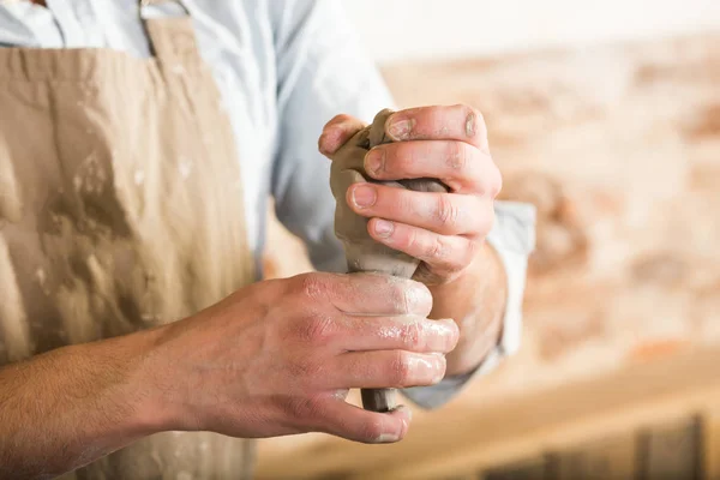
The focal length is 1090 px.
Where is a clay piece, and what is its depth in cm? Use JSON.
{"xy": [357, 225], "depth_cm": 54.0}
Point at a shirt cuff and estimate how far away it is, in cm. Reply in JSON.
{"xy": [514, 264], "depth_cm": 68.5}
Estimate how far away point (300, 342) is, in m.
0.53
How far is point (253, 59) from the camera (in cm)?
68.1
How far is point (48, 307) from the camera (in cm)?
63.0
